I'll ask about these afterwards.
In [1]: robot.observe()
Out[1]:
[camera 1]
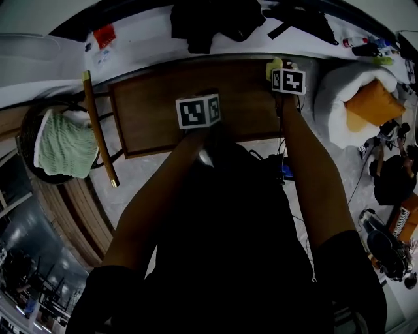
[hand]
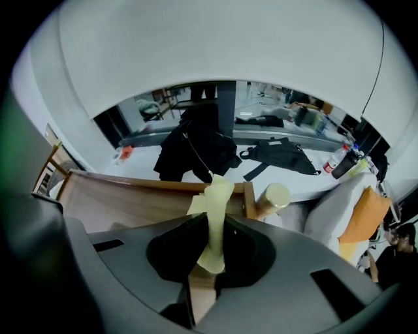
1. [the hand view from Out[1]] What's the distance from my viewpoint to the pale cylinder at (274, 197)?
7.6 centimetres
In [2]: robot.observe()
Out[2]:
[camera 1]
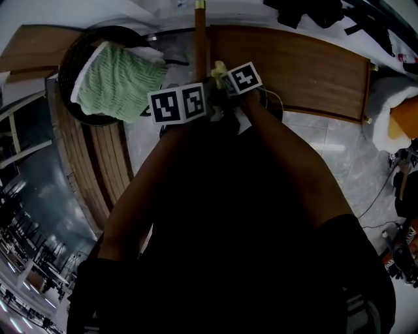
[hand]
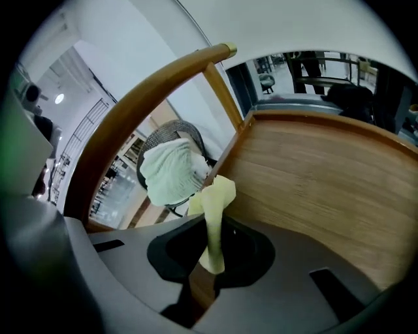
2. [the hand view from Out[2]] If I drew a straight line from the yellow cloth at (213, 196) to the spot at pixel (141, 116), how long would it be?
9.8 centimetres
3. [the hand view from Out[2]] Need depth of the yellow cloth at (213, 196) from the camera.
9.5 centimetres
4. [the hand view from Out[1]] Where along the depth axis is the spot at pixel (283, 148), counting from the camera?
45.8 centimetres
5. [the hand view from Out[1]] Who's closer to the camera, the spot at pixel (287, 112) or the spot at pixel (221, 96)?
The spot at pixel (221, 96)
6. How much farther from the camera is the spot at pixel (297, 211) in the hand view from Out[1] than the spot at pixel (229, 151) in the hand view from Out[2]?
49.7 centimetres
